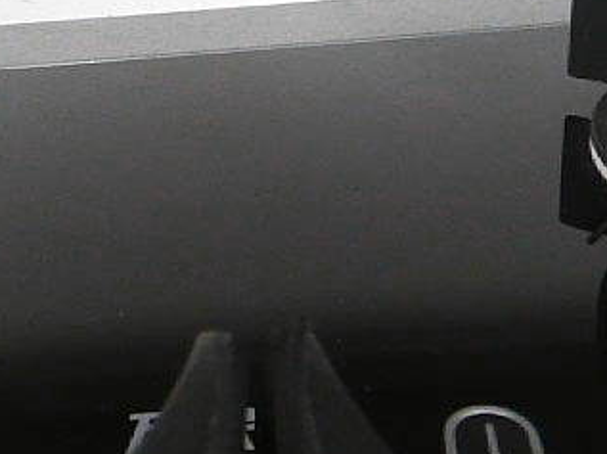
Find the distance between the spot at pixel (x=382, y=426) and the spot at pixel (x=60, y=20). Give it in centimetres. About 38.5 centimetres
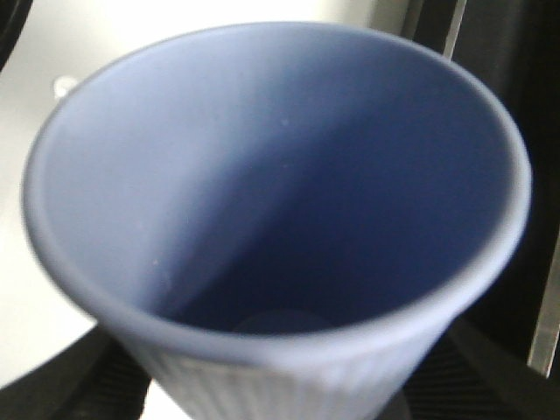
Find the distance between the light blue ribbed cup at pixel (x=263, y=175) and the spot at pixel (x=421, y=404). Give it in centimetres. About 7.4 centimetres
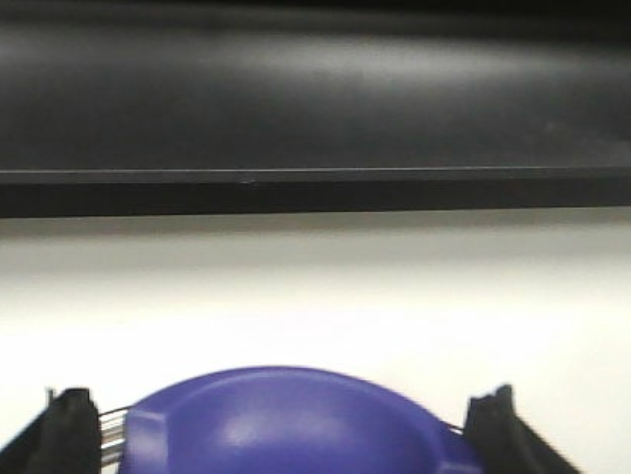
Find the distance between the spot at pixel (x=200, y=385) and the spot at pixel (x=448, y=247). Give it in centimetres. About 35.7 centimetres
